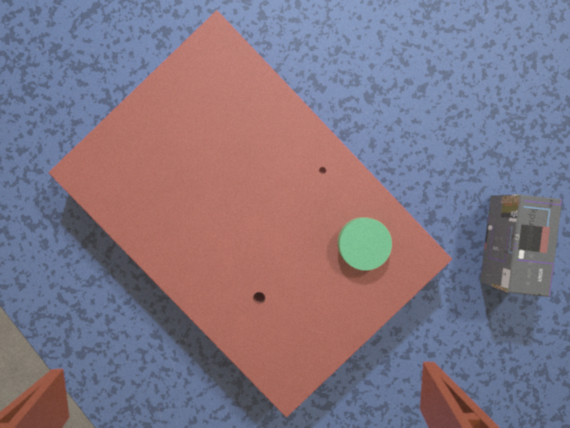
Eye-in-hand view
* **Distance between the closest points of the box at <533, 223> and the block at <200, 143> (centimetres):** 3.5
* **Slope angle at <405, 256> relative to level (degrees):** 0
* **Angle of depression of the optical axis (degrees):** 88
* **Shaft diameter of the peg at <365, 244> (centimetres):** 3.2
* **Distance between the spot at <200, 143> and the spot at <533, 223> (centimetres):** 21.4
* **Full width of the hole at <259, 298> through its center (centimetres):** 0.8
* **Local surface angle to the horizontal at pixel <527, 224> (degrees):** 0
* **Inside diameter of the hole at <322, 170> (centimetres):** 0.5
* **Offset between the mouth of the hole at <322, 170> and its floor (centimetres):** 0.4
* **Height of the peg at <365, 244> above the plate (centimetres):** 1.0
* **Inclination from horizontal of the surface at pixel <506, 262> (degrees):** 90
